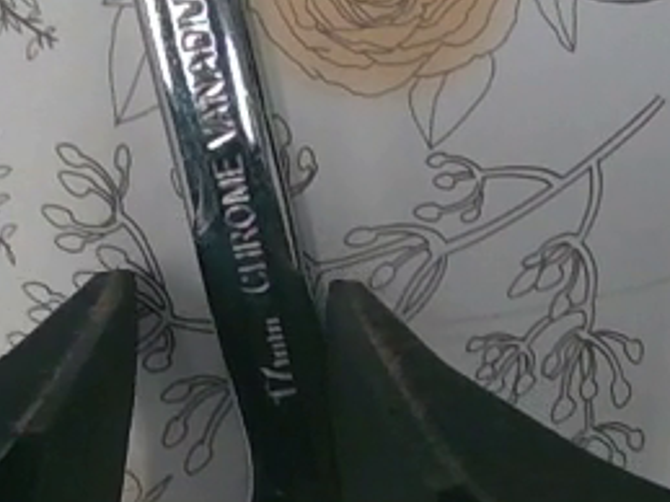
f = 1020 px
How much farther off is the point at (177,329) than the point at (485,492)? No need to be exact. Roughly 8 cm
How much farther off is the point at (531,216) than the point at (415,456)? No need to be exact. Roughly 7 cm
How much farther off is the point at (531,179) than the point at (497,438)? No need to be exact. Roughly 6 cm
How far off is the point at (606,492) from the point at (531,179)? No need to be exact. Roughly 8 cm
